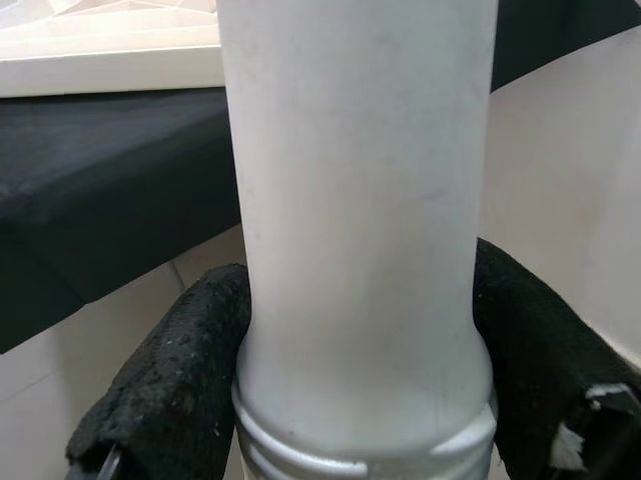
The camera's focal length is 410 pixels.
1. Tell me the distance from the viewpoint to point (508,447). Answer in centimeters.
6.5 cm
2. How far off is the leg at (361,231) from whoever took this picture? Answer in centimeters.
5.6 cm
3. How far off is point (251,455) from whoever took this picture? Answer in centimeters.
7.0 cm
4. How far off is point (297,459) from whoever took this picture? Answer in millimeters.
63 mm
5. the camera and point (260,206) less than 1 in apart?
nope
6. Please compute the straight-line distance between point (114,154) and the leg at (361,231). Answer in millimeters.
316 mm
